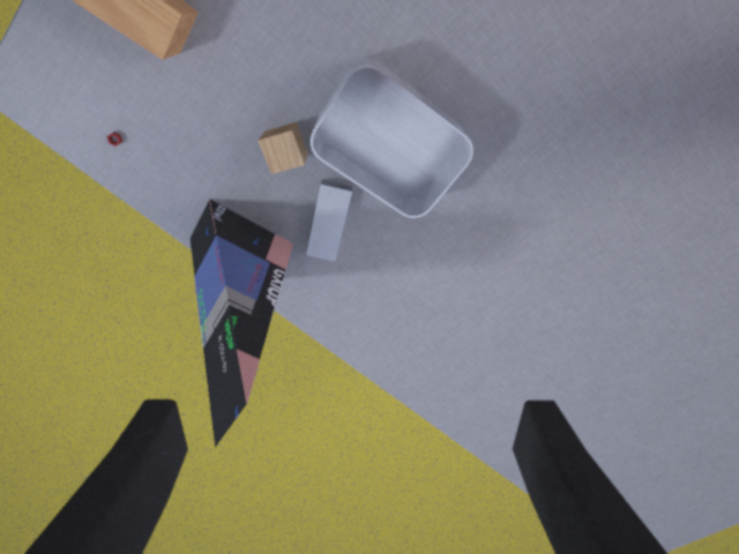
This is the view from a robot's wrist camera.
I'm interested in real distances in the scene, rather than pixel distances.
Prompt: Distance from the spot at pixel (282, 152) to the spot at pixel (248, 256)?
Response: 8.6 centimeters

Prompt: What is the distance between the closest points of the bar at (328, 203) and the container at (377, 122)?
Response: 1.7 centimeters

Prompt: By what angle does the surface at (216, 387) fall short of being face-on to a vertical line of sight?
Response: 67 deg

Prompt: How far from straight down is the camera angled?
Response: 32 deg

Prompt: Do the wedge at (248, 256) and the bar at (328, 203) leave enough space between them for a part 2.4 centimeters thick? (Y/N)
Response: N

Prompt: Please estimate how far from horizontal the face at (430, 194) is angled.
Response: 90 deg

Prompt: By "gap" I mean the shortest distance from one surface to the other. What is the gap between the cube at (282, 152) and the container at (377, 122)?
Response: 1.2 centimeters

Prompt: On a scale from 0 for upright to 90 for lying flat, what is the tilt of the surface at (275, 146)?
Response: 90 deg

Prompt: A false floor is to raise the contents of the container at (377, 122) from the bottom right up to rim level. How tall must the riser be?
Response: 3.9 centimeters

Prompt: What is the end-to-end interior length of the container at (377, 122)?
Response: 10.5 centimeters

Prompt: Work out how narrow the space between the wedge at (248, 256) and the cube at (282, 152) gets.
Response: 6.0 centimeters

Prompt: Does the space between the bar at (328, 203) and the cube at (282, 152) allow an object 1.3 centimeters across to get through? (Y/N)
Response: Y

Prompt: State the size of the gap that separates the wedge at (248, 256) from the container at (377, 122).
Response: 9.4 centimeters

